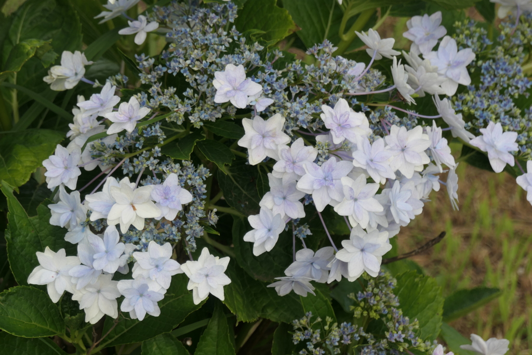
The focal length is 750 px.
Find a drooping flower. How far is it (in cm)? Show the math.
Pixel: (206, 276)
Edge pixels: (198, 304), (208, 249)
Size in pixels = sqrt((208 - 198)**2 + (304 - 249)**2) = 56 px
Real size ~ 4.0 cm
Depth = focal length * real size / size in pixels = 750 * 4.0 / 56 = 53.6 cm
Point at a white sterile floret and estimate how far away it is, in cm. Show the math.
Pixel: (451, 64)
Edge pixels: (445, 36), (456, 91)
Size in pixels = sqrt((456 - 445)**2 + (91 - 36)**2) = 56 px
Real size ~ 4.8 cm
Depth = focal length * real size / size in pixels = 750 * 4.8 / 56 = 64.3 cm
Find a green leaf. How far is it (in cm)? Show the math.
Pixel: (151, 324)
Edge pixels: (101, 346), (191, 294)
Size in pixels = sqrt((191 - 101)**2 + (346 - 294)**2) = 104 px
Real size ~ 8.4 cm
Depth = focal length * real size / size in pixels = 750 * 8.4 / 104 = 60.6 cm
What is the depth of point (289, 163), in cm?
53.3
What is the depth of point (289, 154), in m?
0.535
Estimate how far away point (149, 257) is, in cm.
52.5
